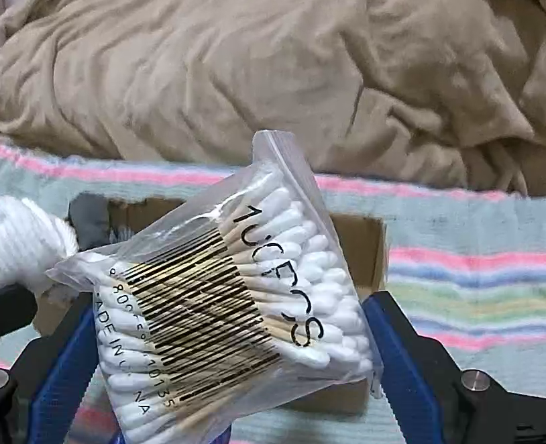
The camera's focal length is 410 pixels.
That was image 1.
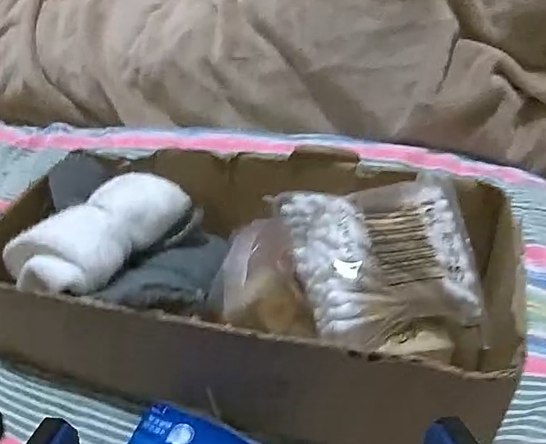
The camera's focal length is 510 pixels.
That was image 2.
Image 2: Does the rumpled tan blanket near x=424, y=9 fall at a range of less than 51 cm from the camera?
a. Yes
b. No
a
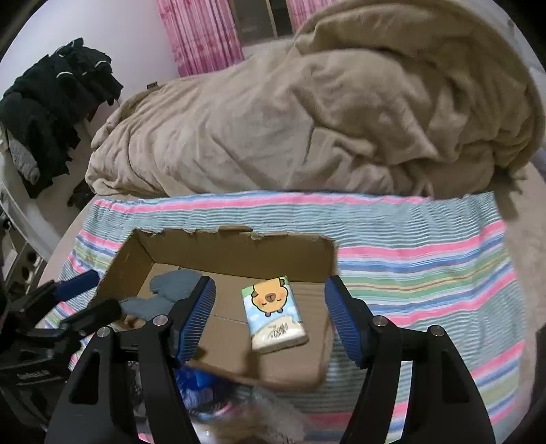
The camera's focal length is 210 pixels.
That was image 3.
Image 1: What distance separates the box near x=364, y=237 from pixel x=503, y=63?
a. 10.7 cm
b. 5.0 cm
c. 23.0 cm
c
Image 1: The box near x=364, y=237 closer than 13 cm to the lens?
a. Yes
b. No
b
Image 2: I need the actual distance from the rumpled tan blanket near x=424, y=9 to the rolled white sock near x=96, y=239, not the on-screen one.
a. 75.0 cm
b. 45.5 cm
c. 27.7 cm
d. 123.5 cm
c
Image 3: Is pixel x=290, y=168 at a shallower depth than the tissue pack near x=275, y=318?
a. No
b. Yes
a
